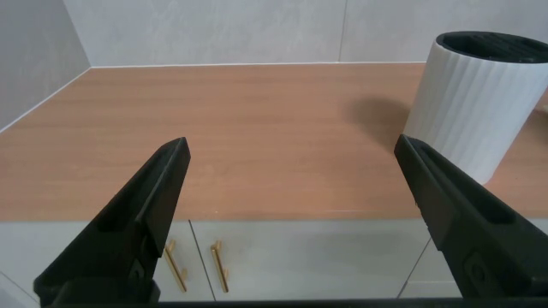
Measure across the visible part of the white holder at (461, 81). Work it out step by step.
Actual size: about 14.5 cm
Edges: (427, 60), (525, 120)
Apparent size = sqrt((525 - 427)^2 + (120 - 60)^2) = 115 px
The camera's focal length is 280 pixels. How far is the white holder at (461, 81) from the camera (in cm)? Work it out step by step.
Depth = focal length * actual size / apparent size = 280 * 14.5 / 115 = 35.3 cm
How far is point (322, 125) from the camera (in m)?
0.567
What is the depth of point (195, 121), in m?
0.586
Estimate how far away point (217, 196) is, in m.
0.408
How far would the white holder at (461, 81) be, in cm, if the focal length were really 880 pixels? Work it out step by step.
Depth = focal length * actual size / apparent size = 880 * 14.5 / 115 = 111.0 cm
